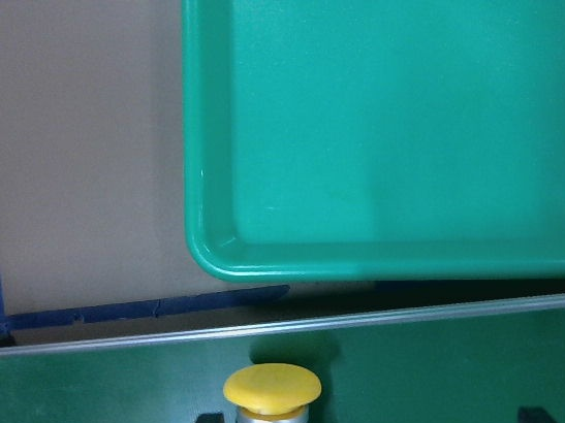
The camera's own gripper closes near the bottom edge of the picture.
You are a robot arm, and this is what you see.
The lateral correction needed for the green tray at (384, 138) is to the right.
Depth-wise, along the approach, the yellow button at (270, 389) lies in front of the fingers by 4 centimetres.
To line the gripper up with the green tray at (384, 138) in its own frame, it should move 2 centimetres right and 11 centimetres up.
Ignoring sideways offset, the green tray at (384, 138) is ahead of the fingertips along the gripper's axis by 13 centimetres.
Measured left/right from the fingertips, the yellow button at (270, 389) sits 4 centimetres left.
